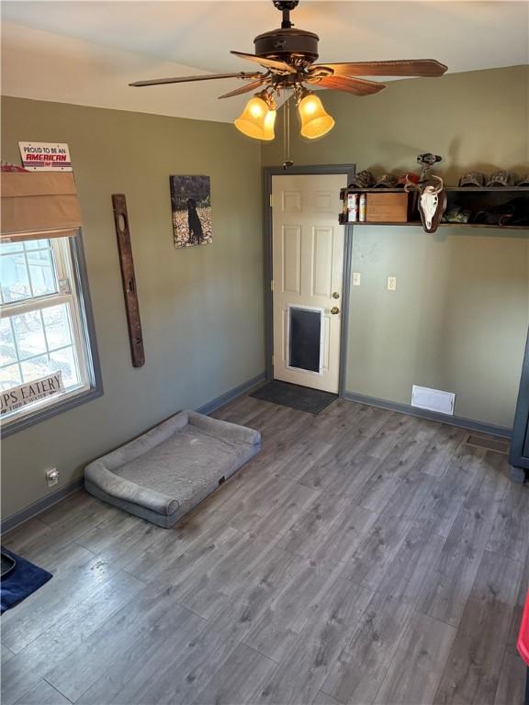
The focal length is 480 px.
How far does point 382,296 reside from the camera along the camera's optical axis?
4145 millimetres

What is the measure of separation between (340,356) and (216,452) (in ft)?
5.31

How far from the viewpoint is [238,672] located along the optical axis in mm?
2100

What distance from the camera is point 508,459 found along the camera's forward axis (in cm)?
356

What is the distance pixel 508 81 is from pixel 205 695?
4.00 m

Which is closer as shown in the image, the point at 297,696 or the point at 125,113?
the point at 297,696

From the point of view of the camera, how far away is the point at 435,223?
11.3ft

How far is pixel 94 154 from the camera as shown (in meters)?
2.98

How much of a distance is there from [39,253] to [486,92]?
3.18 m

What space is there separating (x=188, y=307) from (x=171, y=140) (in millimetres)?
1270

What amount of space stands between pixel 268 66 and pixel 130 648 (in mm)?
2533

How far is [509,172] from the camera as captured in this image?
3307mm

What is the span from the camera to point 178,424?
389cm

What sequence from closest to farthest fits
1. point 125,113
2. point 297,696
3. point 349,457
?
point 297,696 < point 125,113 < point 349,457

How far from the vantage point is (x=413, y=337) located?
13.4ft

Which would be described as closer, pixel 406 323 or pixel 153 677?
pixel 153 677

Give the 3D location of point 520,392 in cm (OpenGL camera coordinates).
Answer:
(168, -26, -313)

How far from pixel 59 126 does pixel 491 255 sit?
120 inches

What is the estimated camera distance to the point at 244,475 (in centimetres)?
348

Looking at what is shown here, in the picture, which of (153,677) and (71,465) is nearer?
(153,677)

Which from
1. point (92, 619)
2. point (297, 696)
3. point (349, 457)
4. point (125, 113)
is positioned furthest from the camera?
point (349, 457)

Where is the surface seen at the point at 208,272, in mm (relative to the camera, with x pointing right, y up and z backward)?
(-480, 694, -4109)

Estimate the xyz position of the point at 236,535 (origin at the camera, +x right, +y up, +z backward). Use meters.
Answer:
(-0.17, -1.12, -2.91)
